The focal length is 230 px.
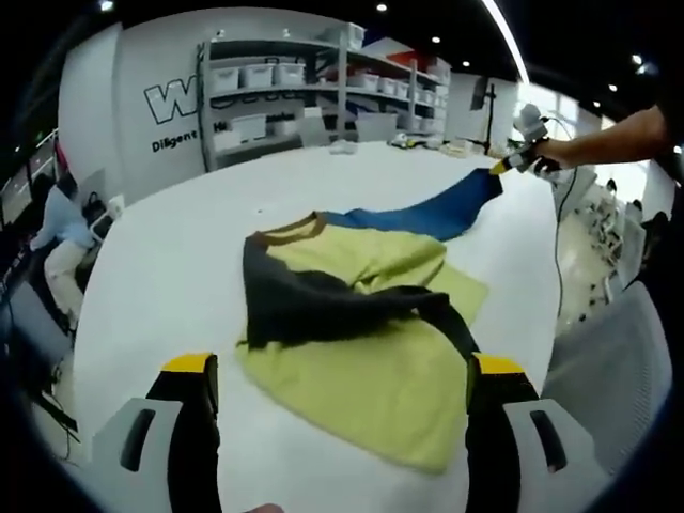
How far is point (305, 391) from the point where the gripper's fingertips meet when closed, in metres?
0.098

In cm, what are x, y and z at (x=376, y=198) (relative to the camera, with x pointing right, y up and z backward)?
(7.4, 14.3, -54.7)

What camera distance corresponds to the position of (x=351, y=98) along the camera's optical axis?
2853 millimetres

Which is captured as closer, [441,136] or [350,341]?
[350,341]

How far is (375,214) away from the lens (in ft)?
1.510

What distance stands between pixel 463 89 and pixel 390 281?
5556 mm

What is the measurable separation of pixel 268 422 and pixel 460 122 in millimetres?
5525

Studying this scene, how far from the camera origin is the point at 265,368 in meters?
0.193

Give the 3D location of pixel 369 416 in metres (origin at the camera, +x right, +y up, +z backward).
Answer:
(0.020, -0.139, -0.162)

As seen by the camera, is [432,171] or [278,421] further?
[432,171]

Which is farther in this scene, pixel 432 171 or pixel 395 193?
pixel 432 171

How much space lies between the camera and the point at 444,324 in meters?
0.220

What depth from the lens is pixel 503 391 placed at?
0.061 meters

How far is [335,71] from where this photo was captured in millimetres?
2236

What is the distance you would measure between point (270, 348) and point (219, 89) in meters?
2.191

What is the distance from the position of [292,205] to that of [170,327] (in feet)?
1.197

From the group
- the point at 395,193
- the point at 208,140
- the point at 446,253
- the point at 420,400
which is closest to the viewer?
the point at 420,400

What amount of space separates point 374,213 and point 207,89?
76.39 inches

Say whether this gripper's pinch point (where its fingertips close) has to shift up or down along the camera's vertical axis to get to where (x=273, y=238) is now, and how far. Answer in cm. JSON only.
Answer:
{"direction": "up", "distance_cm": 7.9}

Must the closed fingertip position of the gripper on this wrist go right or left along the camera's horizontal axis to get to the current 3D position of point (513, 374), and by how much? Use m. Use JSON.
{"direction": "right", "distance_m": 0.075}

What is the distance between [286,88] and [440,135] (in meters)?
3.750

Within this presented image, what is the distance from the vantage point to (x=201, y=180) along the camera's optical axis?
73.8 cm

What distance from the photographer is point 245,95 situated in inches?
76.22

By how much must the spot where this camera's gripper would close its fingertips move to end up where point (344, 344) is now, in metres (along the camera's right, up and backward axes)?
(0.000, -0.041, -0.099)

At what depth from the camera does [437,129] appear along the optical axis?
3.995 m

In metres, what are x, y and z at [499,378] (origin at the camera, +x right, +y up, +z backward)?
(0.065, -0.052, -0.069)

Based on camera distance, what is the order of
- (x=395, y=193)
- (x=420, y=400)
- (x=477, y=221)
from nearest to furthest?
(x=420, y=400) → (x=477, y=221) → (x=395, y=193)
